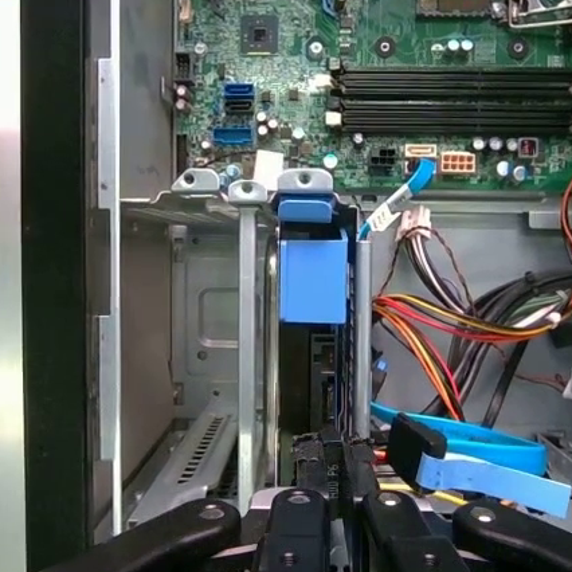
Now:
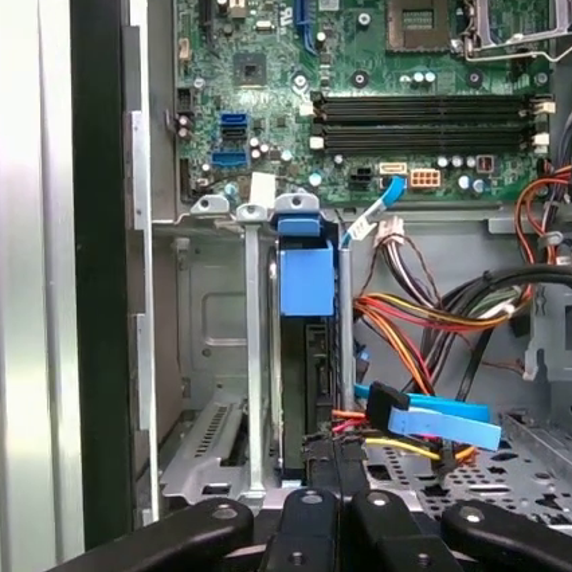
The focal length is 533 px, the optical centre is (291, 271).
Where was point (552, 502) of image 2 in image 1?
out of view
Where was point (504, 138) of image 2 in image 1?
[551, 119]
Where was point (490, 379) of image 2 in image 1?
[524, 395]
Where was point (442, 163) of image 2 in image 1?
[478, 145]
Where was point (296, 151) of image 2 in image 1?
[309, 128]
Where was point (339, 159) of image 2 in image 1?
[358, 138]
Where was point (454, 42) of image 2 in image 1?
[496, 5]
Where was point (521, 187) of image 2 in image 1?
[569, 176]
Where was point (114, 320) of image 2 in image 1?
[69, 322]
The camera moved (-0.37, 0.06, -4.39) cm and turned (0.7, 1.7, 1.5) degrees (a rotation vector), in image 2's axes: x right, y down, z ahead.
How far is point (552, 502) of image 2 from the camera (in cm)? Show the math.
Same point in image 1: out of view, so can't triangulate
Depth ≈ 24.8 cm
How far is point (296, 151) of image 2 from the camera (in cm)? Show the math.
Same point in image 1: (309, 128)
Lens distortion: small
Without the rotation = (309, 128) rotated by (-0.7, -1.7, -1.5) degrees = (289, 135)
Parallax in y = 135 - 151 = -16 px
Pixels from centre = 135 - 271 = -136 px
Depth = (focal length × move down - pixels from centre × move ahead) / parallax = (533 × 0.06 - (-136) × (-4.39)) / (-16) = (31.98 - 597.04) / (-16) = -565.06 / (-16) = 35.3 cm
